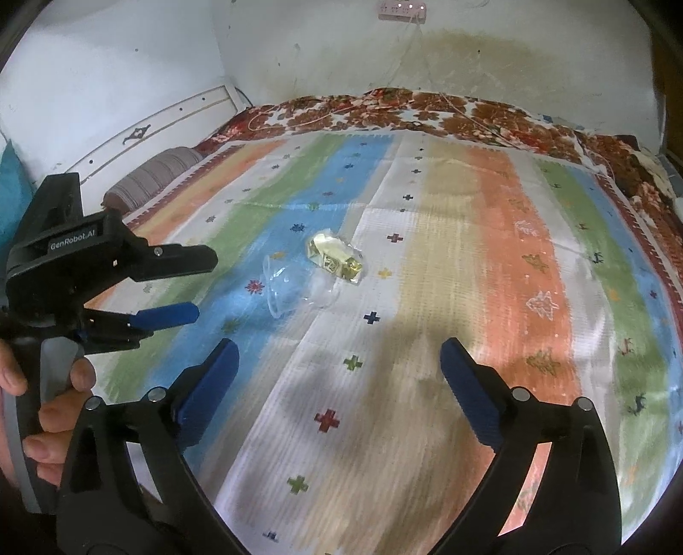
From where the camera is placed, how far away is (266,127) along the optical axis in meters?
0.926

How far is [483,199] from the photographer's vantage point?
1.229 ft

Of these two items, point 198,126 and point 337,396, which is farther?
point 198,126

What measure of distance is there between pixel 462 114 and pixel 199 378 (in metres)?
0.975

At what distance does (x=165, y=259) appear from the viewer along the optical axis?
0.120 metres

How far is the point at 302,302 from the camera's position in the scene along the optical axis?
28.7 cm

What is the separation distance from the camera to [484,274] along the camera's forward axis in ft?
0.888

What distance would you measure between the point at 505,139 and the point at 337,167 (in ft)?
1.763

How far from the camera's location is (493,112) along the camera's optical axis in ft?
2.229

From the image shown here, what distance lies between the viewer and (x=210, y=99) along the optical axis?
101.2cm

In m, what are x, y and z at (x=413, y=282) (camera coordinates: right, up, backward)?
(0.081, -0.014, -0.281)

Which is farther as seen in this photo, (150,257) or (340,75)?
(340,75)

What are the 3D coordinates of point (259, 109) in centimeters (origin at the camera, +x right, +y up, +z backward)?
(-39.1, 78.6, -107.5)

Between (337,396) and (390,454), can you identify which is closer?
(390,454)

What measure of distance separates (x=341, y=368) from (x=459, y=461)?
0.131 m

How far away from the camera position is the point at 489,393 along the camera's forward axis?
2.71 inches

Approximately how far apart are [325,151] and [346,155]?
74mm
